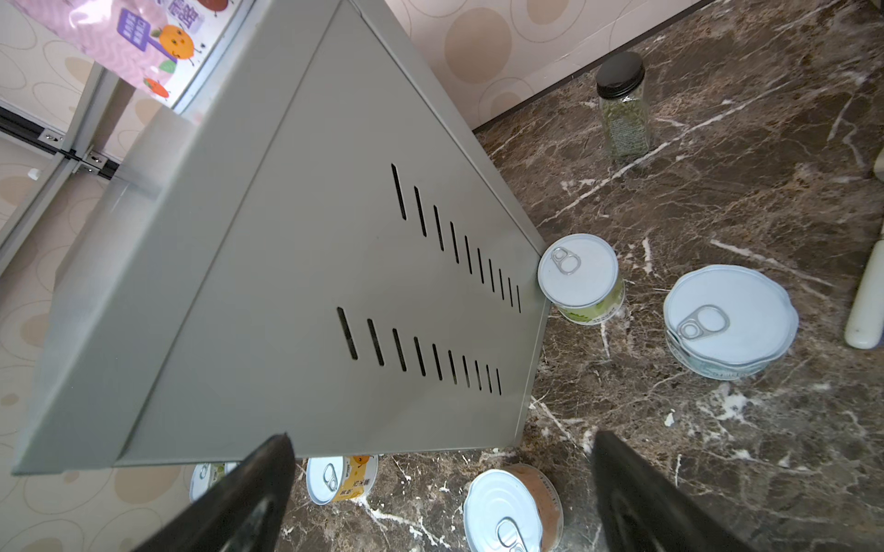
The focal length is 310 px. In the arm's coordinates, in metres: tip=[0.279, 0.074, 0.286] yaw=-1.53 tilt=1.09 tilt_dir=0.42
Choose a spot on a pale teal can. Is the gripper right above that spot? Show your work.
Pale teal can: pixel (729, 320)
Going straight down, the gripper lands at: (605, 450)
Error right in the picture ≈ 0.114 m
Error up in the picture ≈ 0.078 m
Picture right, in the arm's axes = (cos(yaw), sin(yaw)) = (cos(-1.53), sin(-1.53)) = (0.041, -0.999)
Picture up, in the arm's axes = (-sin(yaw), cos(yaw)) = (0.999, 0.041)
Move = error right × picture right + error up × picture up = 0.114 × (0.041, -0.999) + 0.078 × (0.999, 0.041) = (0.083, -0.111) m
New position = tip + move = (0.279, 0.074) + (0.083, -0.111) = (0.362, -0.037) m
Distance to move = √(0.083² + (-0.111)²) = 0.139 m
Lined up (within 0.02 m)? 0.139 ≥ 0.02, so no
